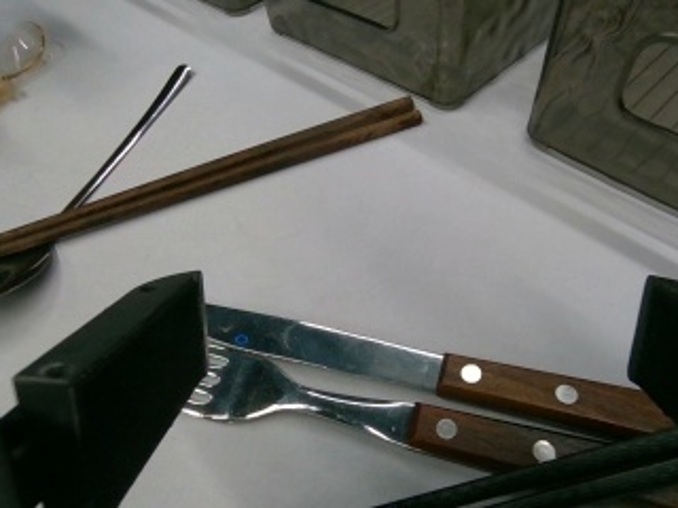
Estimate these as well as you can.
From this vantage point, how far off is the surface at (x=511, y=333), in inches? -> 6.0 in
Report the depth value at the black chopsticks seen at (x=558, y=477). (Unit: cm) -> 11.6 cm
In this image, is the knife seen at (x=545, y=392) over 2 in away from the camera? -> yes
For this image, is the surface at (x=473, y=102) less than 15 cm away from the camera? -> no
